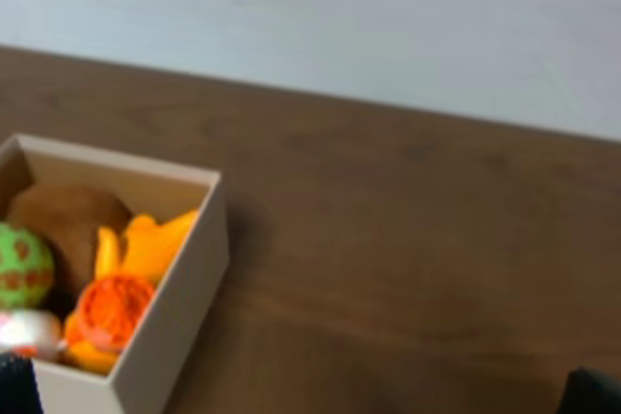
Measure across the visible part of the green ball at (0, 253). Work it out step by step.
Physical span ≈ 6.0 cm
Opposite edges: (0, 222), (0, 310)
Apparent span = 310 − 222 = 88 px
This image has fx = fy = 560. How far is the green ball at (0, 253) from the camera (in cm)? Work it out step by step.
Depth = focal length × physical span / apparent span = 560 × 6.0 / 88 = 38.2 cm
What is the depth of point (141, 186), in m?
0.46
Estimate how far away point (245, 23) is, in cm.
67.4
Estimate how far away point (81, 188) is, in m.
0.45
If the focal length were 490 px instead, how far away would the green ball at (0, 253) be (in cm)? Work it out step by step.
Depth = focal length × physical span / apparent span = 490 × 6.0 / 88 = 33.4 cm
